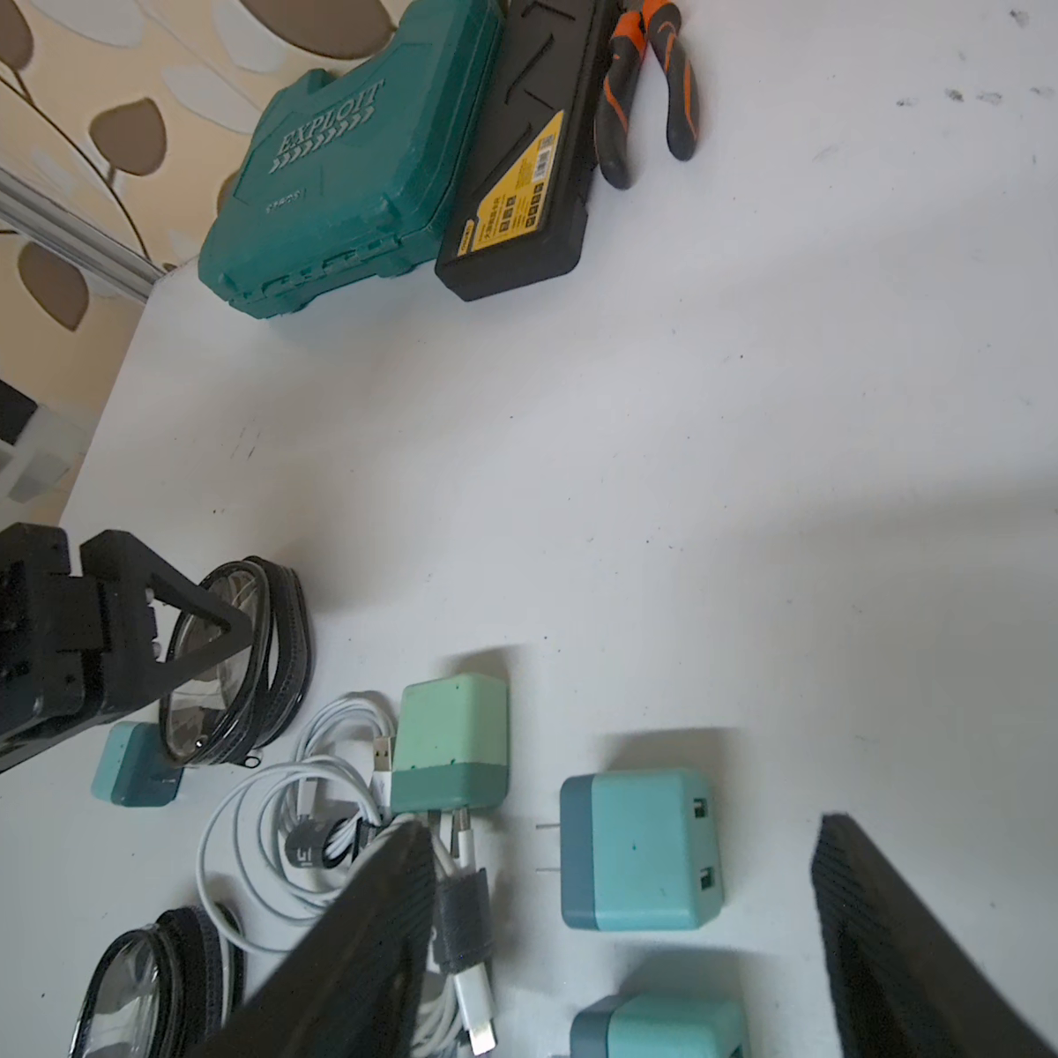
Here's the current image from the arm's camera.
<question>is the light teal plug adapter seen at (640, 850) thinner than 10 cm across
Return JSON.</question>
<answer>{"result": true}</answer>
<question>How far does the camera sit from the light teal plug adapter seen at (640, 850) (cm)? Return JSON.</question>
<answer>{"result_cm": 17.8}</answer>
